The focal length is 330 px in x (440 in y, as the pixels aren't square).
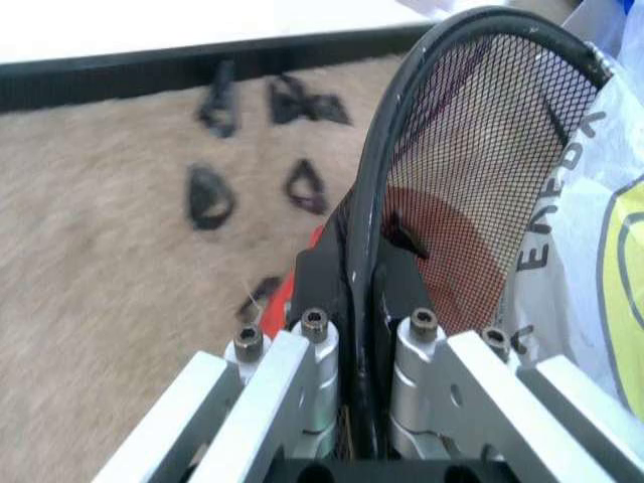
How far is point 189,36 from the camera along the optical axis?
0.380 metres

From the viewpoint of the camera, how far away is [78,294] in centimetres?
33.1

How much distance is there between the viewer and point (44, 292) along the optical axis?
321mm

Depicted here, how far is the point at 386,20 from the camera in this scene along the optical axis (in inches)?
19.64

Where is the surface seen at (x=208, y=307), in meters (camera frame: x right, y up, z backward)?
(-0.128, -0.055, -0.371)

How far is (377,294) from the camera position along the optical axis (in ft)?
0.328

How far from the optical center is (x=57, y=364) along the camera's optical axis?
1.016ft

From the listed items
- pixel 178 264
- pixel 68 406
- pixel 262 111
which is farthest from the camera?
pixel 262 111

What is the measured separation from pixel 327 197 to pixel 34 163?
340 mm

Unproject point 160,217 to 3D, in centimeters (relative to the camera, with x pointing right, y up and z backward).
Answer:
(-18.7, 2.2, -37.8)

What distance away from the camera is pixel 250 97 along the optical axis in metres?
0.462

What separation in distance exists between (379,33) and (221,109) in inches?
10.37

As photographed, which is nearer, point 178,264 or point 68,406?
point 68,406

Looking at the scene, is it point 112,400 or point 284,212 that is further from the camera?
point 284,212

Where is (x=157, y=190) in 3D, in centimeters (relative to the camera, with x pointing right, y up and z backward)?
(-19.4, 4.7, -38.6)

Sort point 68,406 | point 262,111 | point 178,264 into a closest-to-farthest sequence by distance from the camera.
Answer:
1. point 68,406
2. point 178,264
3. point 262,111

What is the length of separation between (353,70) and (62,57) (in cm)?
38.9

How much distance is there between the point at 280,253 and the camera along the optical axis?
0.420 metres

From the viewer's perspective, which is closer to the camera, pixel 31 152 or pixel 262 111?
pixel 31 152

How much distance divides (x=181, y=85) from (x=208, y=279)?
0.197 metres

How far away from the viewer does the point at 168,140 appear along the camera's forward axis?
0.405 meters

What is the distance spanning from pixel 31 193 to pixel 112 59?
13.7 centimetres

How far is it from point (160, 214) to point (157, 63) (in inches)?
5.36
